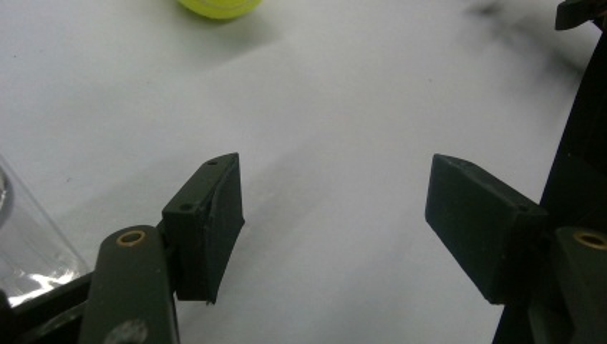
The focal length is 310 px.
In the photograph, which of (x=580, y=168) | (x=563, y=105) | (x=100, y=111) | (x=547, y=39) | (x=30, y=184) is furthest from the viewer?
(x=547, y=39)

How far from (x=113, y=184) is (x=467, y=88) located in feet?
0.824

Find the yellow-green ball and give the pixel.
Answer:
[218,7]

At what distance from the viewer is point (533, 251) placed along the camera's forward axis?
0.070m

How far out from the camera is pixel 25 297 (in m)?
0.103

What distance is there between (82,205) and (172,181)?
34 millimetres

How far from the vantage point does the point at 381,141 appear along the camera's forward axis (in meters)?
0.189

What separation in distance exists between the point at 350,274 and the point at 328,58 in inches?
5.39

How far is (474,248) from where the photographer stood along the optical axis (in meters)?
0.081

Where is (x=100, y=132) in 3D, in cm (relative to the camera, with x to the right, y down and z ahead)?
(-8.8, -1.7, 13.4)

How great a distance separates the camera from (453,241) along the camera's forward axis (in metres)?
0.090

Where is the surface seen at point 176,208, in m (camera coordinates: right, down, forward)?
(-0.028, 0.008, 0.068)

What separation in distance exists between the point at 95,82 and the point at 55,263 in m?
0.082

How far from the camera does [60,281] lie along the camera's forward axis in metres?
0.108

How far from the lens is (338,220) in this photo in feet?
0.511

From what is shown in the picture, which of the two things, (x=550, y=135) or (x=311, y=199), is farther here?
(x=550, y=135)

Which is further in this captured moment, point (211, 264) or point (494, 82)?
point (494, 82)

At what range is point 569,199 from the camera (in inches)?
8.79
